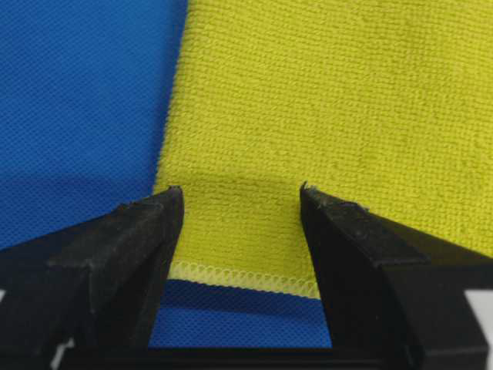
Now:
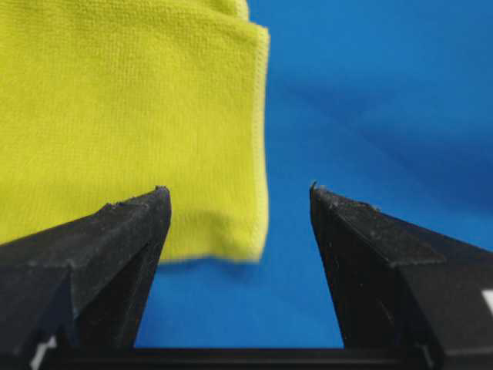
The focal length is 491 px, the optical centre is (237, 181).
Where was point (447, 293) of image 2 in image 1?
on the gripper
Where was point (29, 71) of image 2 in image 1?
out of view
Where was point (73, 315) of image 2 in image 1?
on the gripper
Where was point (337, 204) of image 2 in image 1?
on the gripper
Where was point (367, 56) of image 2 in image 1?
out of view
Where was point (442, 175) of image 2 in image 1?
out of view
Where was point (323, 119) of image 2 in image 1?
out of view
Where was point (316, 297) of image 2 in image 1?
out of view
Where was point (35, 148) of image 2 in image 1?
out of view
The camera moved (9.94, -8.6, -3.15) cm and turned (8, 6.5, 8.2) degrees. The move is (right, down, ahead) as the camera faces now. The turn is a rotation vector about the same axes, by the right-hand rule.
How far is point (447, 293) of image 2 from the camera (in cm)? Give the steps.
Match in image 1: it moves with the camera, so can't triangulate
Estimated depth ≈ 8.8 cm
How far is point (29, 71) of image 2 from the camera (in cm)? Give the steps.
Match in image 1: out of view, so can't triangulate
Estimated depth ≈ 22.0 cm
